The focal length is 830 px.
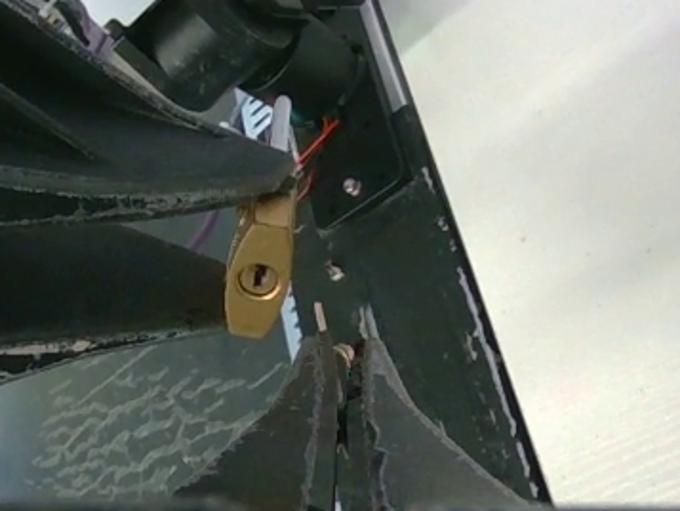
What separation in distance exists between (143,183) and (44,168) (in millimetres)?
18

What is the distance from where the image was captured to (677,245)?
37.5cm

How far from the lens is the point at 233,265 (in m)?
0.170

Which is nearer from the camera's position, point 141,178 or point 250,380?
point 141,178

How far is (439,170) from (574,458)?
181mm

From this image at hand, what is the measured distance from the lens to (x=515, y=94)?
1.499 ft

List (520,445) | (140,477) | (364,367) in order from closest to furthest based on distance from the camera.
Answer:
(364,367)
(520,445)
(140,477)

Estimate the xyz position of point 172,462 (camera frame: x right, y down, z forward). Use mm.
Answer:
(-112, 138, 551)

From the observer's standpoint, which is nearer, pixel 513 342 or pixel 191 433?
pixel 513 342

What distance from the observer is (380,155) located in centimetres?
49.8

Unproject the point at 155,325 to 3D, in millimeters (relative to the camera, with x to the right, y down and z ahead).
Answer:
(-40, 15, 177)

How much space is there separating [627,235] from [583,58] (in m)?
0.104

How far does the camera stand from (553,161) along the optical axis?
16.92 inches

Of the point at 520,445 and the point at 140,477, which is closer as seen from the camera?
the point at 520,445

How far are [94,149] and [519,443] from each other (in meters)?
0.296

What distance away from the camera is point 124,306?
7.03 inches

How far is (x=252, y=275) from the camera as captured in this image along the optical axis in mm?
174

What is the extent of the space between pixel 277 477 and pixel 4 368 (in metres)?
0.106

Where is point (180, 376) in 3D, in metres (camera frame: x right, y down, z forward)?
(-0.110, 0.084, 0.570)

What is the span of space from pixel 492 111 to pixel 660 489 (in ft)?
0.723

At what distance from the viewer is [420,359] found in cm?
44.8

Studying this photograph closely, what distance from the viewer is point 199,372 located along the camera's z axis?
1.834 ft

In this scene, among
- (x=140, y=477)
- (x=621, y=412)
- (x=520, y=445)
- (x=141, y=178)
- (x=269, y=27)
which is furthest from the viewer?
(x=140, y=477)
